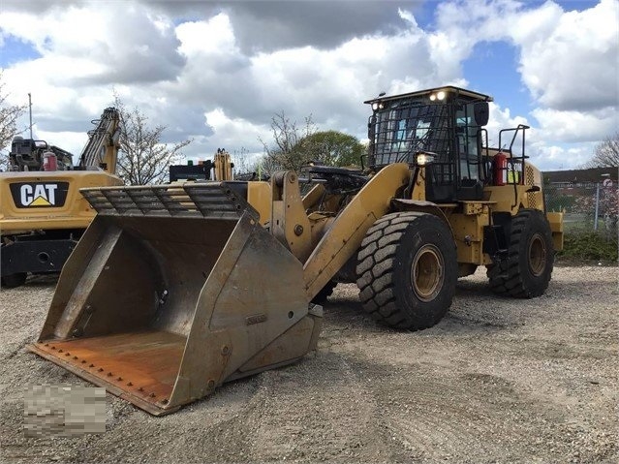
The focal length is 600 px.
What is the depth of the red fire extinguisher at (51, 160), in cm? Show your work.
Endpoints: (50, 151), (50, 171)
Real span ≈ 33.2 cm
Apparent span = 171 - 151 = 20 px
Distance from the camera = focal length * real span / apparent span = 600 * 33.2 / 20 = 996.0 cm
